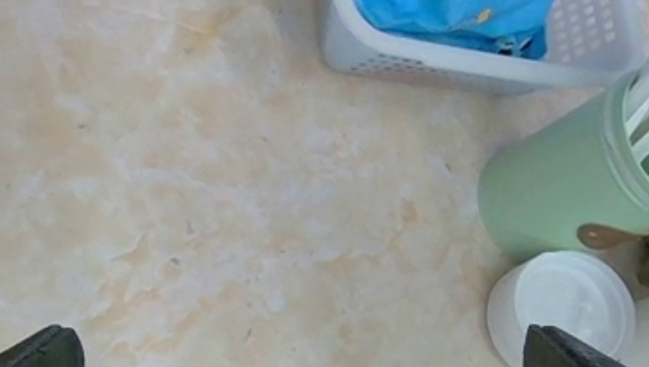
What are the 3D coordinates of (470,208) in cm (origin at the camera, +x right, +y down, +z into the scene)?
(11.7, 2.1, 63.0)

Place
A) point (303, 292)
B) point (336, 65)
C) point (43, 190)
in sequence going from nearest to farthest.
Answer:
point (43, 190) < point (303, 292) < point (336, 65)

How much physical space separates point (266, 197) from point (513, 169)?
19.6 centimetres

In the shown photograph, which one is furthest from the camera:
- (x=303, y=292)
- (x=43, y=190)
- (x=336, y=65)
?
(x=336, y=65)

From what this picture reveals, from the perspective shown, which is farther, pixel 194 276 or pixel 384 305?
pixel 384 305

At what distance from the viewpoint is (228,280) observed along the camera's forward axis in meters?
0.522

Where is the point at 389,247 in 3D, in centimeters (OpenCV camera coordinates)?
(4.9, 4.9, 58.5)

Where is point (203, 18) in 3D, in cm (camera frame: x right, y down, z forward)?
(-9.1, -12.2, 58.4)

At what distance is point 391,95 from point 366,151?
58 mm

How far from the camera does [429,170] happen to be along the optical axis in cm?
62.4

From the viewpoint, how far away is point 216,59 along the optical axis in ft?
1.893

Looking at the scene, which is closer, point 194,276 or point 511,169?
point 194,276

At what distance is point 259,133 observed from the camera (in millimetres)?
571

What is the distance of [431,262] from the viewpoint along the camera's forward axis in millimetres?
597

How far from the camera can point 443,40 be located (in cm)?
59.8

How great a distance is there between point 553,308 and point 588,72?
17.6 cm

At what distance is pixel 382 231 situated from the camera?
58.6 cm

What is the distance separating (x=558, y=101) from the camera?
0.712 metres

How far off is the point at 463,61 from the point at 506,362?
22.8 centimetres

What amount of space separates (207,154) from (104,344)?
5.95 inches

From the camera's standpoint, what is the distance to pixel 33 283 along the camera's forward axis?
0.469 meters

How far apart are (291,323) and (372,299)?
0.067m
